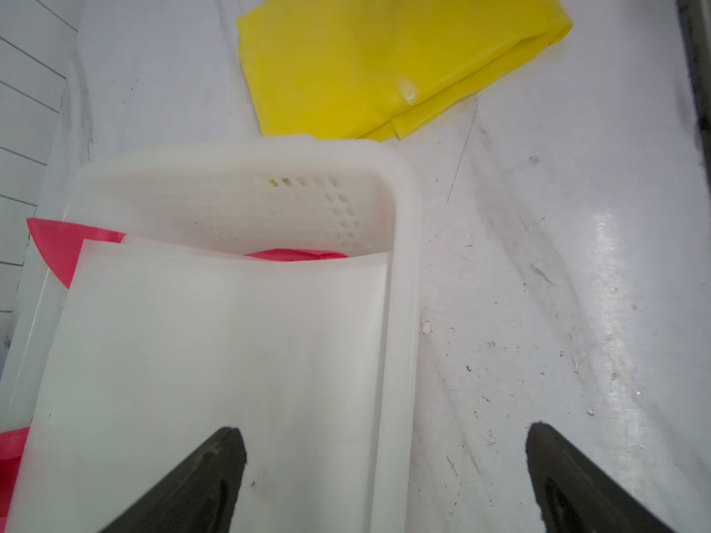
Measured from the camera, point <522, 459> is nineteen centimetres away.
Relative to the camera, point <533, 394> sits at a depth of nineteen centimetres.
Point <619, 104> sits twenty centimetres from the camera.
